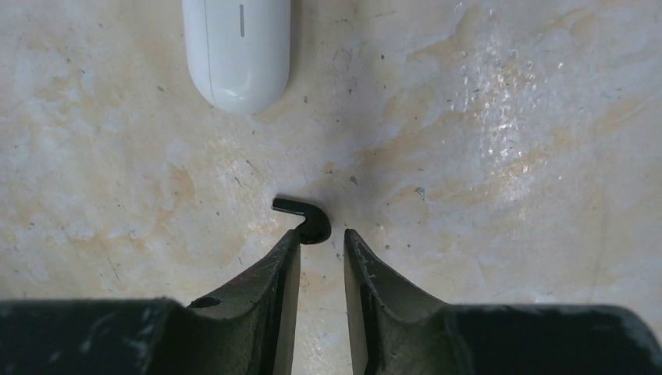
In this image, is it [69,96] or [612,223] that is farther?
[69,96]

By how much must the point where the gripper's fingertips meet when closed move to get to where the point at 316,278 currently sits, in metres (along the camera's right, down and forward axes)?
(-0.004, 0.026, 0.029)

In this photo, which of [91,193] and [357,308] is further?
[91,193]

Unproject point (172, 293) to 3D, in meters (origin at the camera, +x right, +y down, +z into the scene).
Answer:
(-0.095, 0.062, 0.202)

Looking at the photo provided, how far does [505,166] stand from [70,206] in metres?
0.23

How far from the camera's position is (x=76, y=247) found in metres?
0.20

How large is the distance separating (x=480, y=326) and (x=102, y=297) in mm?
251

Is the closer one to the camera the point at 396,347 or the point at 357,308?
the point at 396,347

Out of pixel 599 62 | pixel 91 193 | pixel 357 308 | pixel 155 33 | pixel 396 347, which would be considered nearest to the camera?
pixel 396 347

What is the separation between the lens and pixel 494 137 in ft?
0.44

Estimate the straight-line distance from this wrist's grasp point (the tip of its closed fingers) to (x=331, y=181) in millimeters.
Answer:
25

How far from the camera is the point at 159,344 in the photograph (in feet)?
0.11

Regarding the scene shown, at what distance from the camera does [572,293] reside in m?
0.15

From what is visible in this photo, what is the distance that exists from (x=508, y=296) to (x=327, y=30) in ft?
0.48

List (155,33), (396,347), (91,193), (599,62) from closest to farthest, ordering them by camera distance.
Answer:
(396,347), (599,62), (155,33), (91,193)

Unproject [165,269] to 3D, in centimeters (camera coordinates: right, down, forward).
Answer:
(-9.7, 4.7, 19.6)

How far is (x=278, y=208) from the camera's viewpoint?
0.540ft

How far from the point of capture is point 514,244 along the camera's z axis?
15.0 centimetres

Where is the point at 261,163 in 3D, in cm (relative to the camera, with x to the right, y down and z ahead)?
(-3.3, -1.2, 15.9)

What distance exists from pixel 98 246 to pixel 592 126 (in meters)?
0.26

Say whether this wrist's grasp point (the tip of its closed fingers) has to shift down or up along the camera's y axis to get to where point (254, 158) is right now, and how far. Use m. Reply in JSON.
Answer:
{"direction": "up", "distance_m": 0.035}

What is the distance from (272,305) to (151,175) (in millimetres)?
128

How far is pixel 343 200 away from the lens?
158 mm

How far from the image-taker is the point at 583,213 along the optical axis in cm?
14.0

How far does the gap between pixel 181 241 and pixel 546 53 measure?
0.19 meters

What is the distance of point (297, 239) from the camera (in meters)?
0.13

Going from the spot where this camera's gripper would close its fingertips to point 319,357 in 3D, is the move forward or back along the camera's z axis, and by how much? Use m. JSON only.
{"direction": "forward", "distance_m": 0.049}
